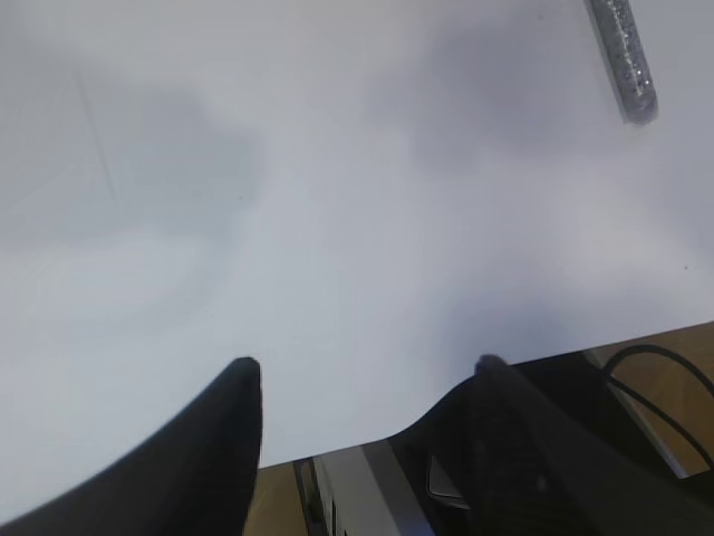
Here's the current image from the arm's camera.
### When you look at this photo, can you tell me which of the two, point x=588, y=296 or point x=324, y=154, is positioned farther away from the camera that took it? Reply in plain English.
Point x=588, y=296 is more distant.

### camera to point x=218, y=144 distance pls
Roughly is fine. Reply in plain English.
Its depth is about 235 mm.

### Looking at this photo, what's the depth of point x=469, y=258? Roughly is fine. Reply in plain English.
About 267 mm.

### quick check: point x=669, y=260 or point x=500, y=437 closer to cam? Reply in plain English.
Should be point x=500, y=437.

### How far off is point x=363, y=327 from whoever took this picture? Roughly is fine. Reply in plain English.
Depth: 263 mm.

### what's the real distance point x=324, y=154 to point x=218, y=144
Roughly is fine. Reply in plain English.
Straight line: 46 mm.

